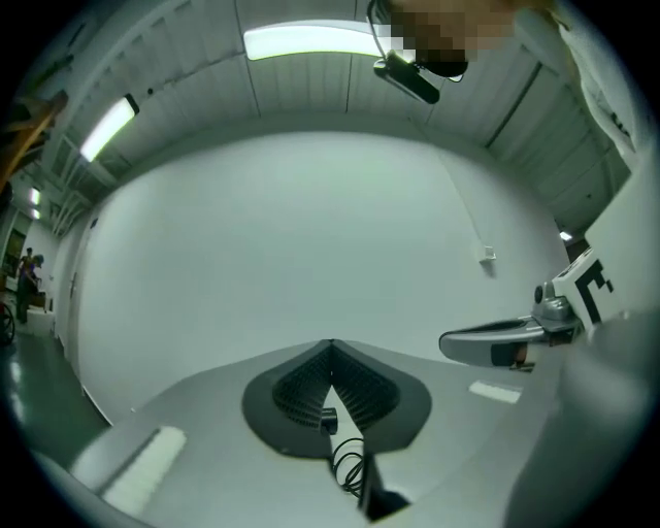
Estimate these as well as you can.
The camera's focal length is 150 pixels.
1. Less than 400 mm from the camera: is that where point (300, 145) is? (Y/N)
N
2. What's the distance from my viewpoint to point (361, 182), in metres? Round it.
approx. 0.69 m
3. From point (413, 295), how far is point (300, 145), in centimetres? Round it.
approx. 99 cm
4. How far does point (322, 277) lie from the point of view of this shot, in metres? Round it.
approx. 0.53 m
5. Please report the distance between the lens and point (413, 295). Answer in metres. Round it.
approx. 0.51 m
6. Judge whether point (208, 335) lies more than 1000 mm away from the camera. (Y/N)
N
